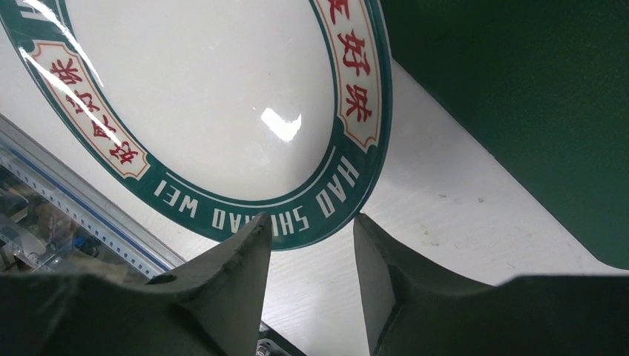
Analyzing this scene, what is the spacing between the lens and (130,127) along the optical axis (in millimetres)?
201

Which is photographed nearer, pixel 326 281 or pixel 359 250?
pixel 359 250

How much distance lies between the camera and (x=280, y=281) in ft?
0.899

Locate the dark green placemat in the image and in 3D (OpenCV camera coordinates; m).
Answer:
(519, 96), at (0.075, -0.031, 0.117)

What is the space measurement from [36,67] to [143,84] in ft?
0.179

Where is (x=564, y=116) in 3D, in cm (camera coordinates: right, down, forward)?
(9.0, -2.3, 11.4)

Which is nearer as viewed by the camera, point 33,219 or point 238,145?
point 238,145

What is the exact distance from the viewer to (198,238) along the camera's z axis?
289 millimetres

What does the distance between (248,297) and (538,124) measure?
0.121 m

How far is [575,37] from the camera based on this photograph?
100mm

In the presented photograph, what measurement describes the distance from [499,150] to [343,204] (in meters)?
0.069

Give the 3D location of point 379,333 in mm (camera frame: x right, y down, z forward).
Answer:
(18, 43, 90)

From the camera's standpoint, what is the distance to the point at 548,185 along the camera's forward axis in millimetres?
132

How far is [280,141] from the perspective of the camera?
170mm

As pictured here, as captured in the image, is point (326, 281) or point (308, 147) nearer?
point (308, 147)

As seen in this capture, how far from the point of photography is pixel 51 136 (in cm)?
28.2

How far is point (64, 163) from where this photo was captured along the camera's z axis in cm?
30.6

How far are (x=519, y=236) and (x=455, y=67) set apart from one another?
0.090 m
